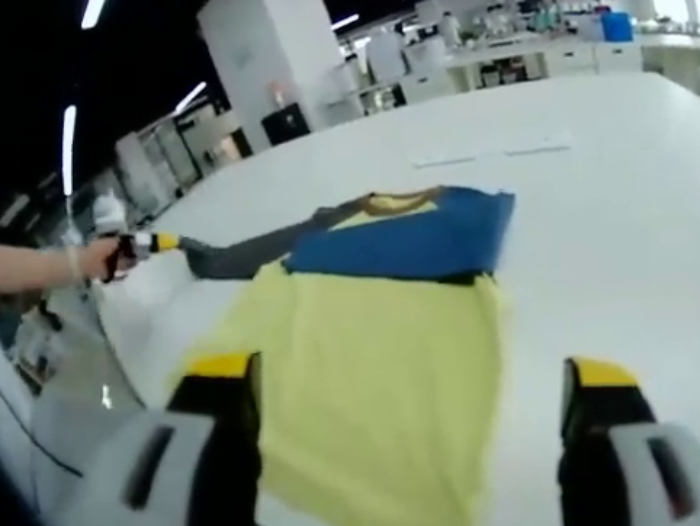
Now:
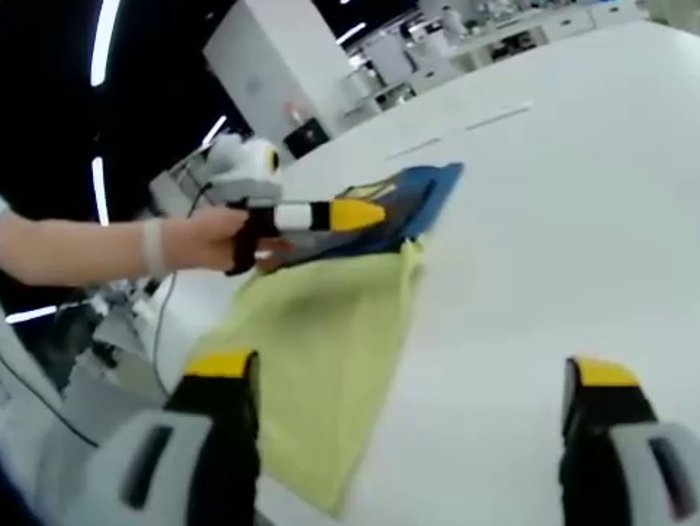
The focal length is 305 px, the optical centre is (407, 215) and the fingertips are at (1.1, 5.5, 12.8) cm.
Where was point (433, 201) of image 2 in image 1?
[495, 231]
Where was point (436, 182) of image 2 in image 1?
[492, 211]
